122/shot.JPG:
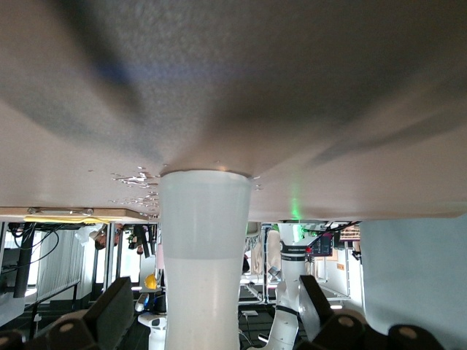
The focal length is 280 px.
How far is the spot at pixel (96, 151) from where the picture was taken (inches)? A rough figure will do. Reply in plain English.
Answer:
Close to 6 in.
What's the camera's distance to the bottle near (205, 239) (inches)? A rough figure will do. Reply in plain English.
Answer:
7 in or so.
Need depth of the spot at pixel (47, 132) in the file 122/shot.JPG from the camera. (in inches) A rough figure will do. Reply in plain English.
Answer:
Close to 5 in.
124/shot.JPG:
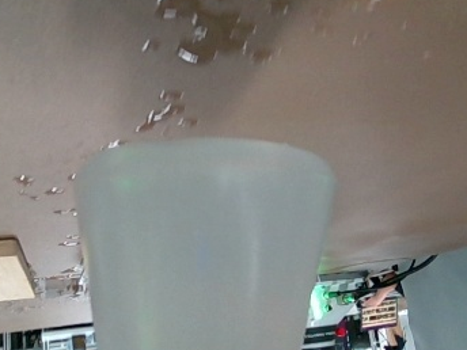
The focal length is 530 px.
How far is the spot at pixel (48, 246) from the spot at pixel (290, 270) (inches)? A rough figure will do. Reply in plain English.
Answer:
roughly 18 in
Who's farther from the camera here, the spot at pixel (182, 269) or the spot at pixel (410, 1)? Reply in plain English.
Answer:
The more distant is the spot at pixel (410, 1).
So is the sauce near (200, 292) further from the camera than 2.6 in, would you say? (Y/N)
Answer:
Y
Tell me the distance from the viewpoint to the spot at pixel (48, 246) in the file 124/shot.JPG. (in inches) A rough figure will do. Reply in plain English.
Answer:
The spot at pixel (48, 246) in the file 124/shot.JPG sits about 21 in away.
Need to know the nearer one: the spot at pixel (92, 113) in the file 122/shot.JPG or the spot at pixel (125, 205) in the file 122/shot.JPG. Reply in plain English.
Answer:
Closer: the spot at pixel (92, 113) in the file 122/shot.JPG
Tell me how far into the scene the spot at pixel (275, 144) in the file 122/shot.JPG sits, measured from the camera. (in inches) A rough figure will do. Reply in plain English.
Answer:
Its depth is about 5 in.
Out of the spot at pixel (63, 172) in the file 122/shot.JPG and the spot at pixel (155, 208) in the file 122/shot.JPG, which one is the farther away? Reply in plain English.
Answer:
It would be the spot at pixel (155, 208) in the file 122/shot.JPG.
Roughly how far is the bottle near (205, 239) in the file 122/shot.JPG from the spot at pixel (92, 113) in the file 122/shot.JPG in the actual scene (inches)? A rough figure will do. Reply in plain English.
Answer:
It comes to 4 in.
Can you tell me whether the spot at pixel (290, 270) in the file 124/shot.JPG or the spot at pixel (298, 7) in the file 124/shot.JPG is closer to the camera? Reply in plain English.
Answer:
The closer one is the spot at pixel (290, 270) in the file 124/shot.JPG.
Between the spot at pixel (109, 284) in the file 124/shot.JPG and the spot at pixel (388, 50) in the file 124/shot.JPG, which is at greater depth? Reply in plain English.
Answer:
Farther: the spot at pixel (388, 50) in the file 124/shot.JPG
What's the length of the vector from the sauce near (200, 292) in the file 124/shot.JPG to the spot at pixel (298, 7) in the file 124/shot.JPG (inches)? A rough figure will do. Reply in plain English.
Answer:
About 5 in apart.
